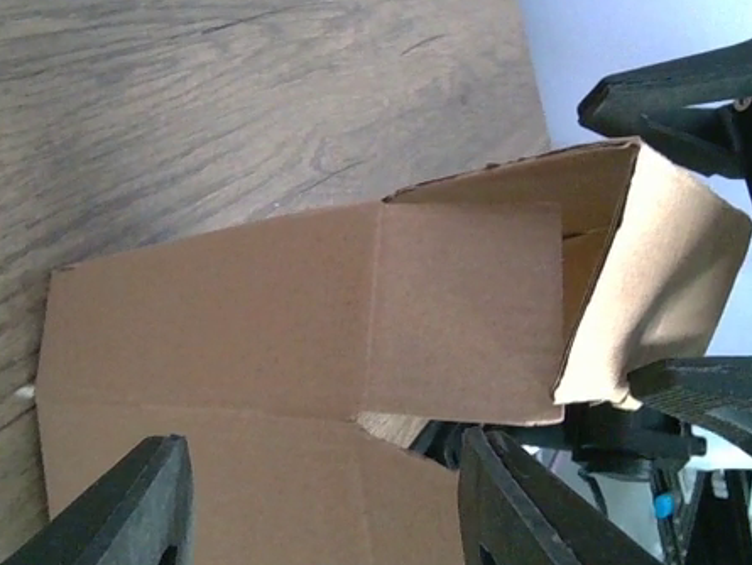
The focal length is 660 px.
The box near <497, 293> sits 2 inches from the gripper's fingertips.
